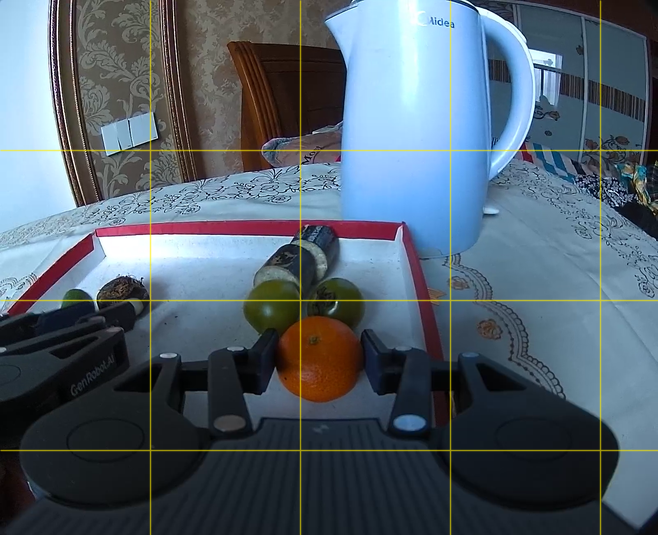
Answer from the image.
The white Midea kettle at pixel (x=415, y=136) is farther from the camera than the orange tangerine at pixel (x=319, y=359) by 10.3 cm.
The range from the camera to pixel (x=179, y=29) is 71.0 cm.
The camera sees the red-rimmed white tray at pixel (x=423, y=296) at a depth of 16.6 cm.
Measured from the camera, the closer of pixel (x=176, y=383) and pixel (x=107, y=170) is pixel (x=176, y=383).
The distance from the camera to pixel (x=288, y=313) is 16.8 cm.
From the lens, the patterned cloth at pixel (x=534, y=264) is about 23.2 cm away.
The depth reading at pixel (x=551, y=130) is 226.4 cm.
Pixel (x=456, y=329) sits 17.9 cm from the camera.
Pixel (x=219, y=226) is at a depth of 25.1 cm.
